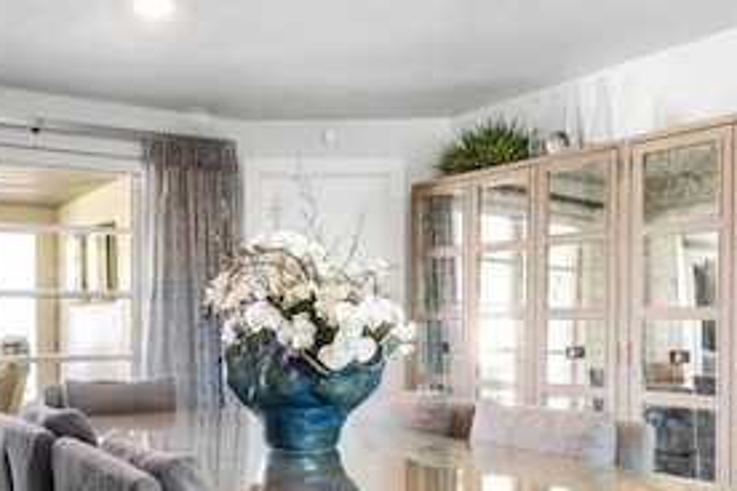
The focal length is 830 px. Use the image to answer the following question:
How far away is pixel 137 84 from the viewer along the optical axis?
4.48m

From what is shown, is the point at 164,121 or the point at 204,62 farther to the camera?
the point at 164,121

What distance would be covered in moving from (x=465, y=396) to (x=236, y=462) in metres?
2.75

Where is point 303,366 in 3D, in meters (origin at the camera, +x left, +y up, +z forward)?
(0.18, -0.33, 2.19)

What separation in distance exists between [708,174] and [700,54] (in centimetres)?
76

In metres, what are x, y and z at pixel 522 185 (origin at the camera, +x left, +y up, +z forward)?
(-0.77, 0.29, 4.49)

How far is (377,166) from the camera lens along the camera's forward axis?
17.5 feet

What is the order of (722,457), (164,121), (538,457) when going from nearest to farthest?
(538,457), (722,457), (164,121)

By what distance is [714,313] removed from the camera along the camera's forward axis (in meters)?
3.52

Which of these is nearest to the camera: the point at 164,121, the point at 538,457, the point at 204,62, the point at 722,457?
the point at 538,457

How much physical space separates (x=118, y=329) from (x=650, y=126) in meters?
3.10

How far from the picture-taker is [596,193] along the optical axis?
4093mm

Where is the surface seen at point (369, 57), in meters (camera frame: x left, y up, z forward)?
(0.01, 0.88, 4.19)

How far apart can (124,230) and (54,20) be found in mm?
1658

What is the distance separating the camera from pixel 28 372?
4.59m

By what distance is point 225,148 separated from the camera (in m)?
5.11

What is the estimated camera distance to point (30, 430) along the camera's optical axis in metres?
1.91

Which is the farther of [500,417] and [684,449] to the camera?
[684,449]

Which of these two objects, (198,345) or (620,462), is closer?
(620,462)

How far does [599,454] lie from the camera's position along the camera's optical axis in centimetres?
222

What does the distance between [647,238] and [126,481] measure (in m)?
2.99

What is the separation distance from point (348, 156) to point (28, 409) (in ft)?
10.4

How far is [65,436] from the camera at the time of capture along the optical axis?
1.99 metres
